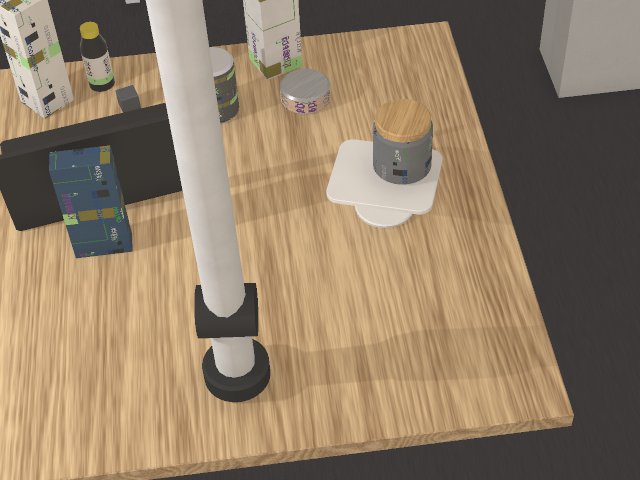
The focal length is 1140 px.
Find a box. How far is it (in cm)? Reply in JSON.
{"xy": [91, 201], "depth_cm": 163.8}
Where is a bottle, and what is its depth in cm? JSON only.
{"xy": [96, 58], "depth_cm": 192.4}
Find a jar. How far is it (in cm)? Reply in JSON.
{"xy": [402, 141], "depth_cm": 163.1}
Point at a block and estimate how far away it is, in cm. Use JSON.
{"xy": [128, 99], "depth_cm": 191.8}
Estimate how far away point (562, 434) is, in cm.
234.3
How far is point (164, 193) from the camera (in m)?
1.799
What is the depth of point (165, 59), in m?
1.108
